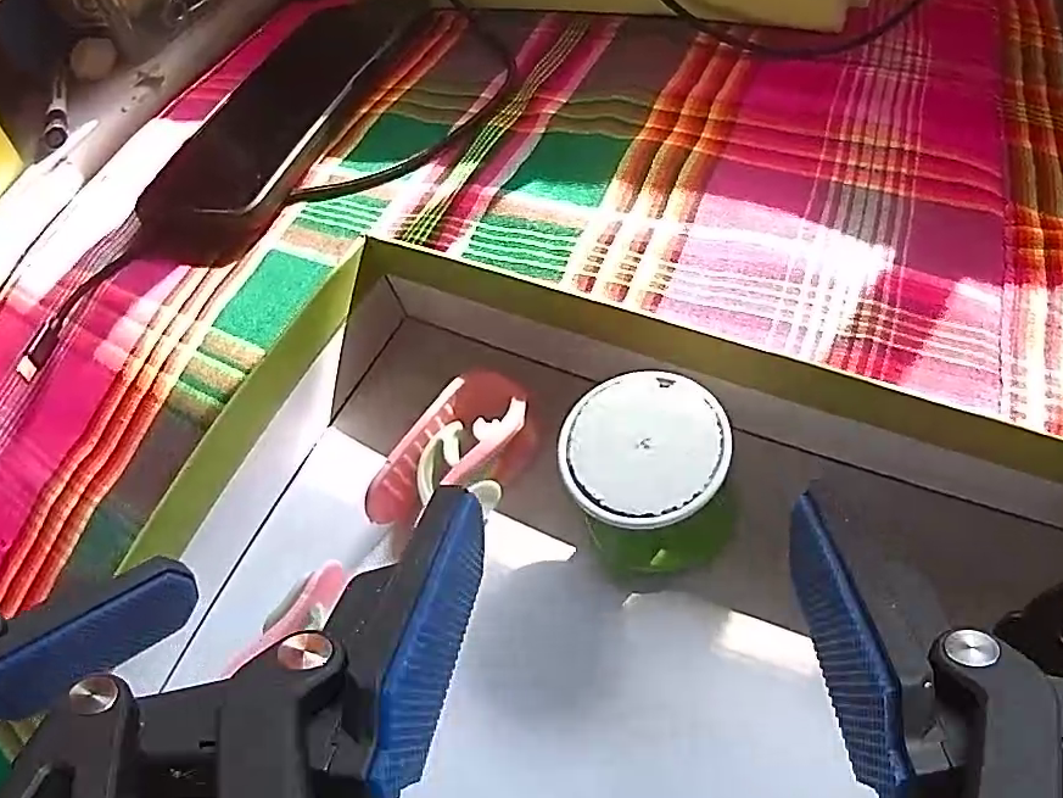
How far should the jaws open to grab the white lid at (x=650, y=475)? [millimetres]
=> 34 mm.
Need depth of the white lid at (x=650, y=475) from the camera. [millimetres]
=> 140 mm.
